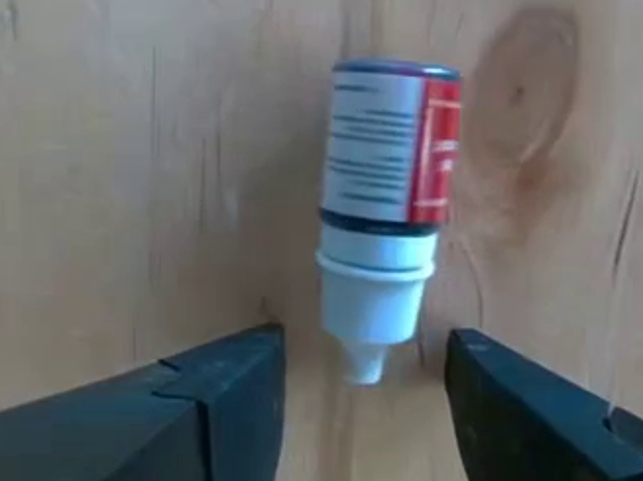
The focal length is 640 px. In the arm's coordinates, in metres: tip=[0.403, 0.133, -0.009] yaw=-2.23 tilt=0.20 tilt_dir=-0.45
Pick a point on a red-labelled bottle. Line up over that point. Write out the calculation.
Red-labelled bottle: at (386, 201)
Spot straight below the gripper: (377, 349)
Error right in the picture ≈ -0.001 m
Error up in the picture ≈ 0.027 m
Picture right, in the arm's axes = (cos(yaw), sin(yaw)) = (cos(-2.23), sin(-2.23)) = (-0.612, -0.790)
Picture up, in the arm's axes = (-sin(yaw), cos(yaw)) = (0.790, -0.612)
Move = error right * picture right + error up * picture up = -0.001 * (-0.612, -0.790) + 0.027 * (0.790, -0.612) = (0.022, -0.016) m
New position = tip + move = (0.403, 0.133) + (0.022, -0.016) = (0.425, 0.117) m
Length of the move = sqrt(0.022^2 + (-0.016)^2) = 0.027 m
Lined up before moving (within 0.02 m)? 0.027 >= 0.02, so no
